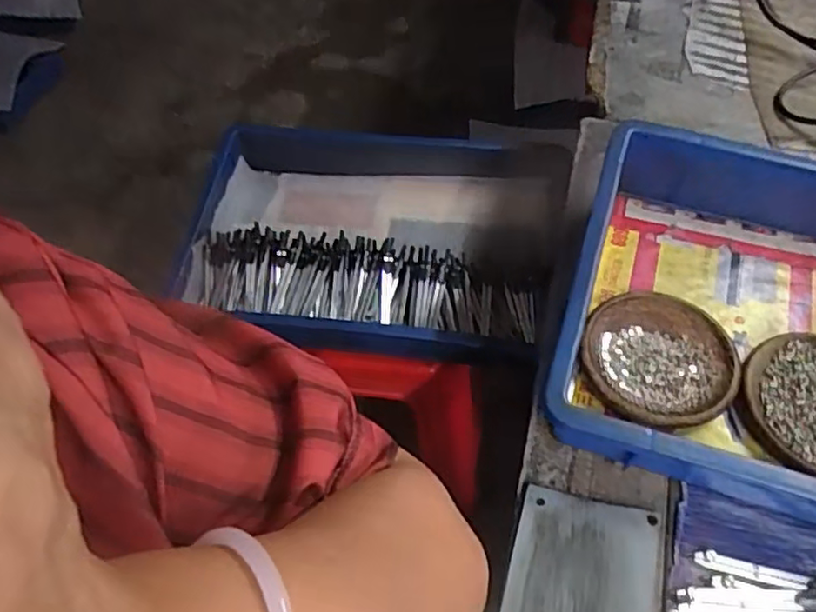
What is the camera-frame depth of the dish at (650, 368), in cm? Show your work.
Edge pixels: (580, 362), (741, 362)
Physical span parallel to the image plane ≈ 12.6 cm
Apparent span = 741 − 580 = 161 px
Focal length ≈ 630 px
Depth = focal length × physical span / apparent span = 630 × 12.6 / 161 = 49.3 cm
